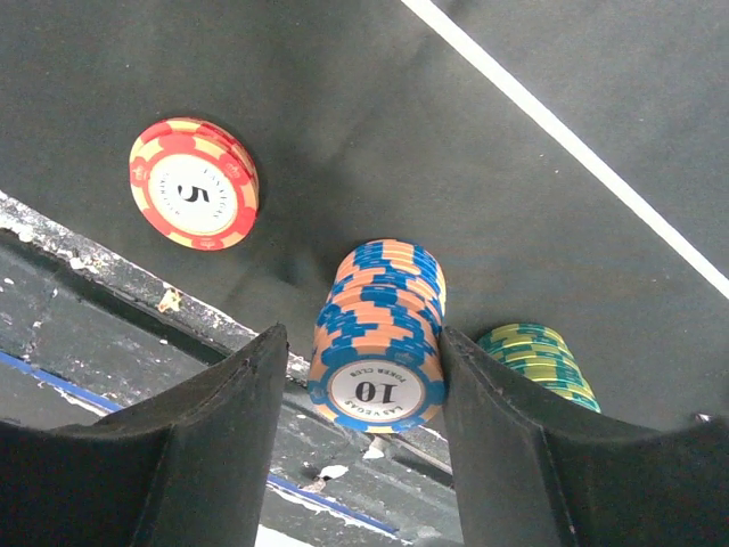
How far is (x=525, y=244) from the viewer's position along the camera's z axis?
0.500 feet

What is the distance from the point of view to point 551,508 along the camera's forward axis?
61mm

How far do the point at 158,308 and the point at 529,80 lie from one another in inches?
6.90

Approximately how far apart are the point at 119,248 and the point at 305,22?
4.18 inches

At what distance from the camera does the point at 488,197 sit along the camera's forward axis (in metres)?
0.14

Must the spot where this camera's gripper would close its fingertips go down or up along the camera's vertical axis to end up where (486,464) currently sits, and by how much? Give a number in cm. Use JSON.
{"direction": "down", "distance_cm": 1.8}

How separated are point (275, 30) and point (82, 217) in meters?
0.10

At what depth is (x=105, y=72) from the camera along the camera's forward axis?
5.06 inches

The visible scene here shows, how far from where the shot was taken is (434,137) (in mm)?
133

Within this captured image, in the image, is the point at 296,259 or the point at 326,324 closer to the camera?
the point at 326,324

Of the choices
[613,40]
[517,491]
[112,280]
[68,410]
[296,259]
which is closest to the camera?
[517,491]

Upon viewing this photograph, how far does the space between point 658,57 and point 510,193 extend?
0.166 feet

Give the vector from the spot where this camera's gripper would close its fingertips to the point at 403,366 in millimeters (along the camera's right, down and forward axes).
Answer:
(12, 4, -31)

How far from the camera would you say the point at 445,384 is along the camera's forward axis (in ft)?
0.43

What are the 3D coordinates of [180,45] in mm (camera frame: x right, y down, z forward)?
(-51, -65, 122)

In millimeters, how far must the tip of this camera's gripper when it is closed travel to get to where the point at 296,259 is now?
38

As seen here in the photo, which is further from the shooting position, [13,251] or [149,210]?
[13,251]

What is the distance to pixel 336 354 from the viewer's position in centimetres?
12.0

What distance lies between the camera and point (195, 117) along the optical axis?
0.441ft

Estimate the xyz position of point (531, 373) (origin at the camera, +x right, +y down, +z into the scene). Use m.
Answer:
(0.057, 0.033, 0.153)

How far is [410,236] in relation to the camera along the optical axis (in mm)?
154

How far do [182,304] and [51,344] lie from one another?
0.07m

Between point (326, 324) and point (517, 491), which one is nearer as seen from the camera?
point (517, 491)

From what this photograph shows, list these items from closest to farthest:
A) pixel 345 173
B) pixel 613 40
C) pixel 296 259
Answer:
pixel 613 40, pixel 345 173, pixel 296 259

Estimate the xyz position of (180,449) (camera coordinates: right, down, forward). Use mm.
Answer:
(-27, 25, 66)

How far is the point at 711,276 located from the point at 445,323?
9.4 centimetres

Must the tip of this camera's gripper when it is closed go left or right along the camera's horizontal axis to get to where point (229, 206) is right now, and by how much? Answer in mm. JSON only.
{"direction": "left", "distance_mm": 41}
